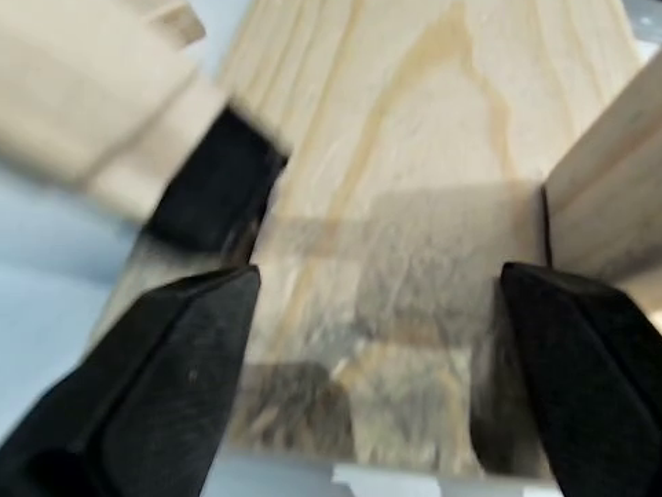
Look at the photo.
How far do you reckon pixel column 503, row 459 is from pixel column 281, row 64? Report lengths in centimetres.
About 13.6cm
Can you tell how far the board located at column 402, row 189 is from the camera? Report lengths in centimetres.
About 11.4cm
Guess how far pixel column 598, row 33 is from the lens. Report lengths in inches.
About 5.2in
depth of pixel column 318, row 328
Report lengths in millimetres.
About 96mm
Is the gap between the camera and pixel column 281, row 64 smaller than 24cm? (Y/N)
Y
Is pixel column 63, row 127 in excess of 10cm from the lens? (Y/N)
N
